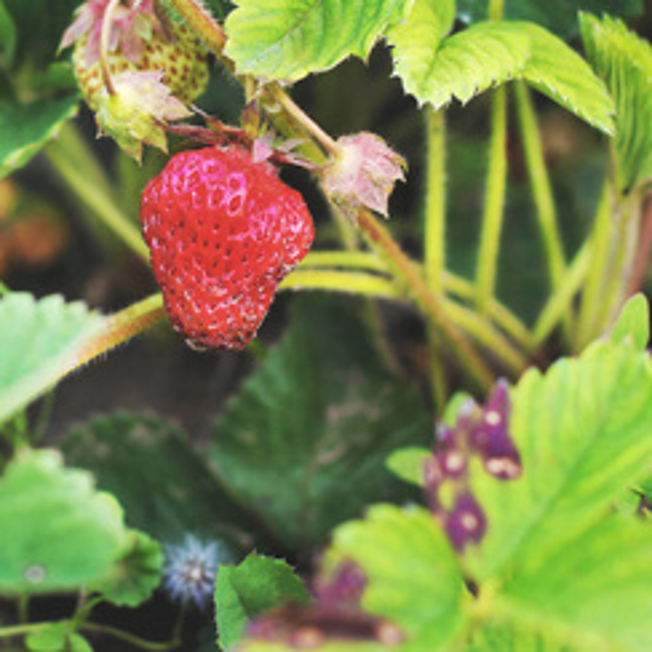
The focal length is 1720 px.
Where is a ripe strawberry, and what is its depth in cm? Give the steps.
Location: (223, 241)
Edges: (220, 348), (225, 148)
Apparent span = √((225 - 220)² + (348 - 148)²) = 200 px
Actual span ≈ 3.0 cm
Depth = focal length × actual span / apparent span = 1720 × 3.0 / 200 = 25.8 cm
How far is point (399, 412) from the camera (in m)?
0.325
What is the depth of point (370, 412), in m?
0.326
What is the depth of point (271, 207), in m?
0.255
